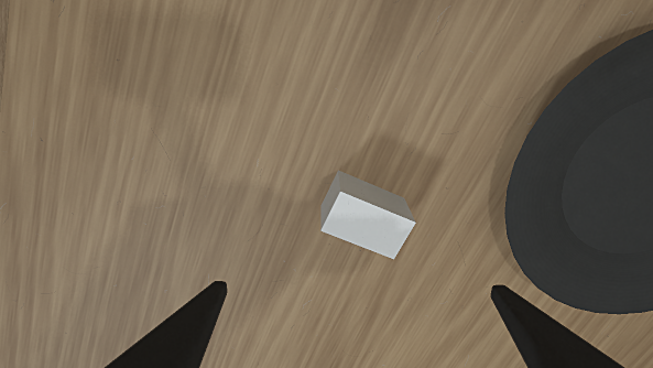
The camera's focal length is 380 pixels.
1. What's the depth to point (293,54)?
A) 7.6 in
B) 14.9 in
A
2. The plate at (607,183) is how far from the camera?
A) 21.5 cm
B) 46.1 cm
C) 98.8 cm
A
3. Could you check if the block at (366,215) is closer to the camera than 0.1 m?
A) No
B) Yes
A
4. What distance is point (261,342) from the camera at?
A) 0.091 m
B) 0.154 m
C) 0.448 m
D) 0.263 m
D
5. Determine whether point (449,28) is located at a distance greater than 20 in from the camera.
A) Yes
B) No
B
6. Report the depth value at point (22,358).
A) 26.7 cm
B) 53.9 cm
A
